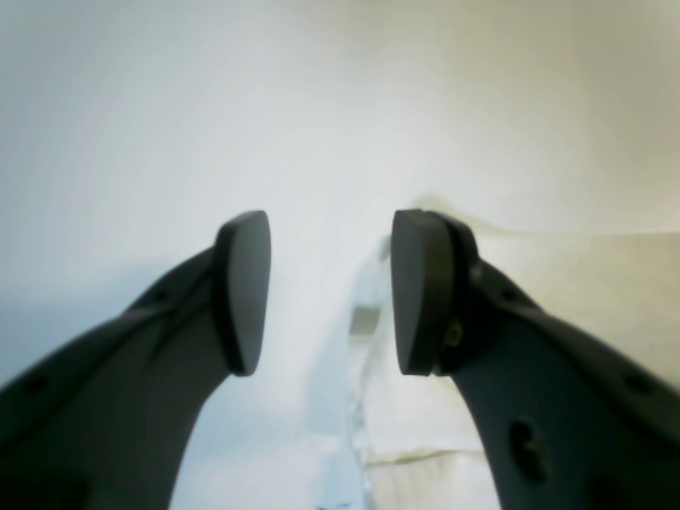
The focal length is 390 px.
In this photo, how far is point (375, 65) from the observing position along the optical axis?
0.707 feet

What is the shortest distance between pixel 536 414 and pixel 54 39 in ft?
1.271

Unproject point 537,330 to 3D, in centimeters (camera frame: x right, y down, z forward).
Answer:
(3.5, 1.4, 6.9)

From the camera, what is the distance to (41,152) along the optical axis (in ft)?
0.927

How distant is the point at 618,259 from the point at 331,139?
0.154 meters

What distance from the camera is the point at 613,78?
181 mm

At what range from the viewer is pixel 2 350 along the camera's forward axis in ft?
0.902

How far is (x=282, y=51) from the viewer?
0.234 m

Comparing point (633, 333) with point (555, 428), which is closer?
point (555, 428)

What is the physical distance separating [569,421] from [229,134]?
0.757ft

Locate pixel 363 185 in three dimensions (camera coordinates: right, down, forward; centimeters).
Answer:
(1.3, -3.7, 21.0)

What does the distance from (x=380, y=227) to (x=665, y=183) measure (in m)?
0.130

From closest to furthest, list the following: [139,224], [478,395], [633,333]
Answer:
[478,395]
[633,333]
[139,224]

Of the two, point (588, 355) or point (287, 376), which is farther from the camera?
point (287, 376)

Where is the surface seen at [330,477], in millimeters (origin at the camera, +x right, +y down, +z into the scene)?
(-5, 116, 200)

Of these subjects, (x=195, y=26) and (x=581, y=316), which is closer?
(x=581, y=316)

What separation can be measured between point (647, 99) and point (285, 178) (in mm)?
182

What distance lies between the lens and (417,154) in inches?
8.01

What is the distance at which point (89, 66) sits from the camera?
10.93 inches

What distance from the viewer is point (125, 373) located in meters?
0.065

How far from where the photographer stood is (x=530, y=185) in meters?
0.187

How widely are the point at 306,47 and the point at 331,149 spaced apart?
0.067 meters

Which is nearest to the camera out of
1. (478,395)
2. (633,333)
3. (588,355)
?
(588,355)
